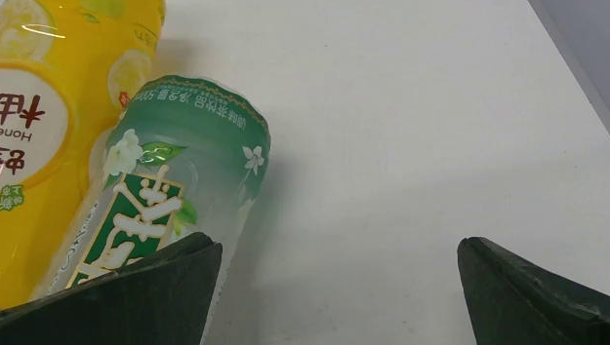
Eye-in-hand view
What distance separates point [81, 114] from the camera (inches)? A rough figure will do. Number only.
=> 7
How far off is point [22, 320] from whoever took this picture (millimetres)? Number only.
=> 70
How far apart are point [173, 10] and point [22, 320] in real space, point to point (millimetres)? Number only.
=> 265
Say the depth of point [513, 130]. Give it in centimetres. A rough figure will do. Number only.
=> 24
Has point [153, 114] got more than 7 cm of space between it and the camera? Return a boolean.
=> True
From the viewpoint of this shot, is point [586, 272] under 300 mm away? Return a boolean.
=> True
